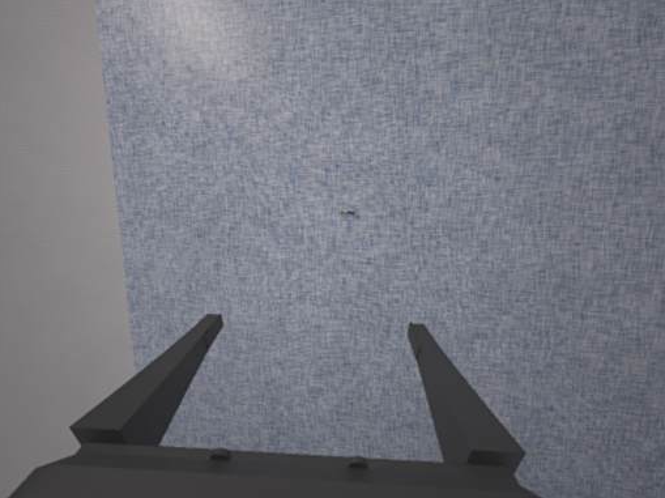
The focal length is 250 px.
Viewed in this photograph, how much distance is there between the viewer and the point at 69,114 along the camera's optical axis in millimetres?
1367

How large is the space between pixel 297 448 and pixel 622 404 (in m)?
0.470

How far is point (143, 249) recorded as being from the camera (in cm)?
40.6

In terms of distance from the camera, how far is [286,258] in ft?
1.229

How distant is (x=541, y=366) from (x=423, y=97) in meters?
0.396

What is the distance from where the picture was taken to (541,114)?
0.307 meters

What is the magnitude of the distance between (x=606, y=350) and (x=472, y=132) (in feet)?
1.108

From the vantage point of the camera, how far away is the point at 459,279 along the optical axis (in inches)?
13.58

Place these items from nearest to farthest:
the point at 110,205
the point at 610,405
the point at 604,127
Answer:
1. the point at 604,127
2. the point at 610,405
3. the point at 110,205

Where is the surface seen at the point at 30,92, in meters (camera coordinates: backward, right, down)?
(-1.383, -1.680, -0.873)

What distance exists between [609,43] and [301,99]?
0.370 metres

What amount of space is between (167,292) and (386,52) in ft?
1.567

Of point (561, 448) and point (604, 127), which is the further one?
point (561, 448)

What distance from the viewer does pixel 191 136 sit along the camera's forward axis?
14.61 inches

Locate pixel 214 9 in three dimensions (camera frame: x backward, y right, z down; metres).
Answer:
(-0.344, -0.163, -0.331)

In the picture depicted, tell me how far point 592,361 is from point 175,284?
2.014 feet

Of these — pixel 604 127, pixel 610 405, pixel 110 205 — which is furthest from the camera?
pixel 110 205

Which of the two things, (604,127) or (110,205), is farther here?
(110,205)

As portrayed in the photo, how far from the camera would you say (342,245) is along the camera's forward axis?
361 mm

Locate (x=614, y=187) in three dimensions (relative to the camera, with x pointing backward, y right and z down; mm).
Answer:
(-307, 346, -75)

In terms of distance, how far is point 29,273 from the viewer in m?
1.540

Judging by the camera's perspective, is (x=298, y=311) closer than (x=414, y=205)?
No

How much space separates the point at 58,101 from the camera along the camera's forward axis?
4.485 feet
